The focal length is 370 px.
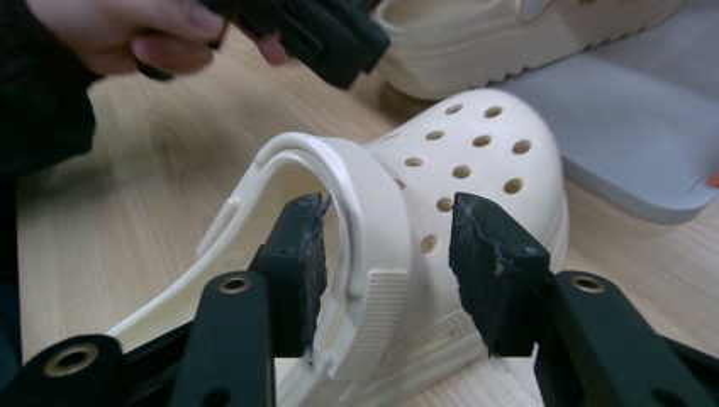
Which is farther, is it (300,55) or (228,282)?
(300,55)

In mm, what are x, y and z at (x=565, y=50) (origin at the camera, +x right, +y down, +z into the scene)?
(154, -114, 273)

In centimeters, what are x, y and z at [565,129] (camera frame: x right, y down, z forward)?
(13.3, -4.7, 23.5)

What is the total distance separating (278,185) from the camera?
0.172 m

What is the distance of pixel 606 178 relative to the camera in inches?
8.10

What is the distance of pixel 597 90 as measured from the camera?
252mm

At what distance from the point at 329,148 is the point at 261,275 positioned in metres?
0.063

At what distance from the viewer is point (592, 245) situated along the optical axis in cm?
19.5

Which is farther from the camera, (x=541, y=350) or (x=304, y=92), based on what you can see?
(x=304, y=92)

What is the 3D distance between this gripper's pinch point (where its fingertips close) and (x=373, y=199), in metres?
0.009

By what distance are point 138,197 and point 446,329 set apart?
0.825ft

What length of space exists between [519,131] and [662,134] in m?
0.112

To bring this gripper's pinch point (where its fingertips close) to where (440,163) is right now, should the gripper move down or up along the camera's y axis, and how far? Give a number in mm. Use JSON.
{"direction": "up", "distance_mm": 25}

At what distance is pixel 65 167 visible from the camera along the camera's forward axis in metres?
0.327

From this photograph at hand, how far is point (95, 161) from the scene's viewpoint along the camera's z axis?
1.060 ft

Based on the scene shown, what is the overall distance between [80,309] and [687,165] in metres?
0.367

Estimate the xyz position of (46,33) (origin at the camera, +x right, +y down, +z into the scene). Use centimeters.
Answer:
(-17.7, -9.7, 20.8)

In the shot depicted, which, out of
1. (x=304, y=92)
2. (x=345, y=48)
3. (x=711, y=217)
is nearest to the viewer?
(x=345, y=48)

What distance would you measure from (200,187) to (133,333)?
0.119 metres

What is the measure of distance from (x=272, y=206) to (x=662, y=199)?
0.201 metres

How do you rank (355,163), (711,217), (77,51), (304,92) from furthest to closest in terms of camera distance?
(304,92) > (77,51) > (711,217) > (355,163)

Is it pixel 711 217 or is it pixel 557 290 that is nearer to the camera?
pixel 557 290

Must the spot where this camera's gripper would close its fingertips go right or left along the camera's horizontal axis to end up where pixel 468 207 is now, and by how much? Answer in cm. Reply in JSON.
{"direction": "right", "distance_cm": 1.9}

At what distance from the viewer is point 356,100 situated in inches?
12.14

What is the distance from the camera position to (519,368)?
165 mm

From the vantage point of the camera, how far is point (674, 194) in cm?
19.2

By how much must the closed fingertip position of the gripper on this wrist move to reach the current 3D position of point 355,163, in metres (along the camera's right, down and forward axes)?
(-0.010, -0.019, 0.007)
